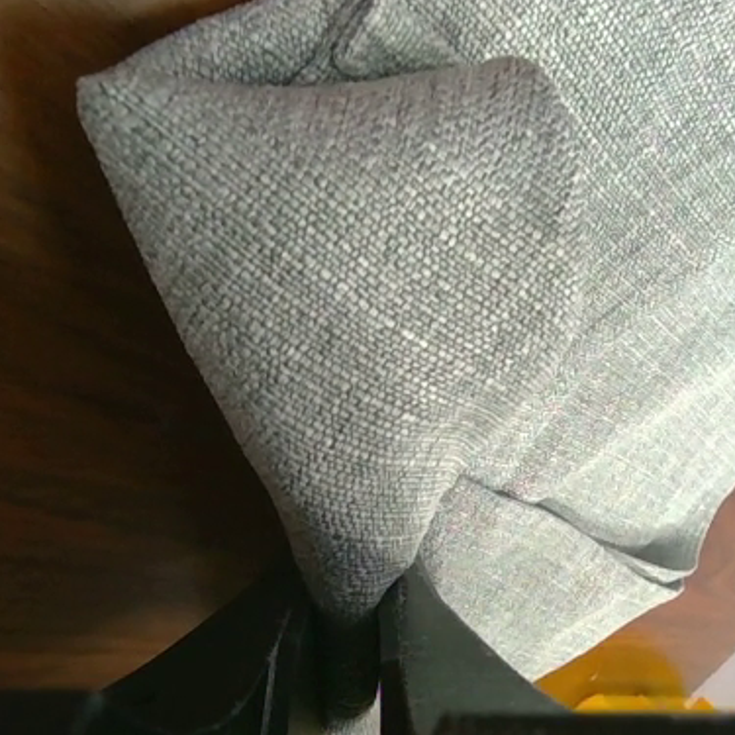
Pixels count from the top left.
- hand lateral shift for the cloth @ (516, 230): 2.3 cm right.
